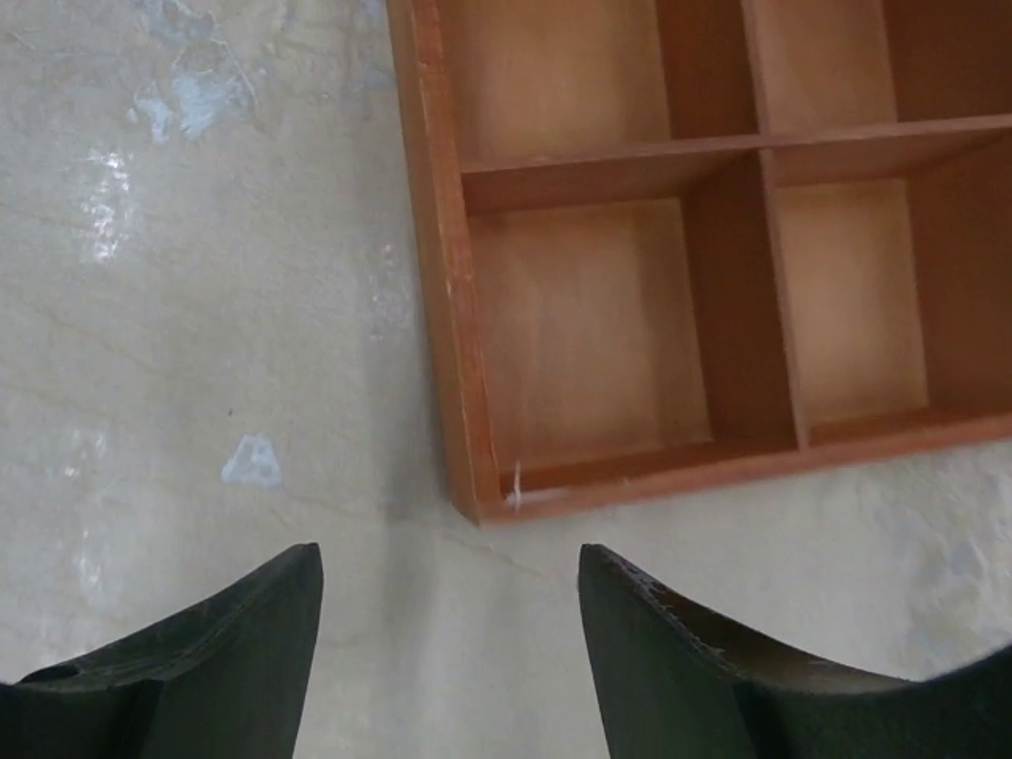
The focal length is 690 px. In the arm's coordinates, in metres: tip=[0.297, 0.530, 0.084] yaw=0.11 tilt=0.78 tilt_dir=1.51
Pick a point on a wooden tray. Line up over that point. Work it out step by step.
Wooden tray: pixel (766, 209)
Going straight down, the gripper lands at: (411, 511)
Error right in the picture: about 0.089 m
Error up in the picture: about 0.084 m
Picture right, in the arm's axes = (cos(yaw), sin(yaw)) = (cos(0.11), sin(0.11)) = (0.994, 0.110)
Picture up, in the arm's axes = (-sin(yaw), cos(yaw)) = (-0.110, 0.994)
Move = error right * picture right + error up * picture up = 0.089 * (0.994, 0.110) + 0.084 * (-0.110, 0.994) = (0.079, 0.093) m
New position = tip + move = (0.297, 0.530) + (0.079, 0.093) = (0.376, 0.623) m
Length of the move = sqrt(0.079^2 + 0.093^2) = 0.122 m
Already lined up (within 0.02 m)? 0.122 >= 0.02, so no
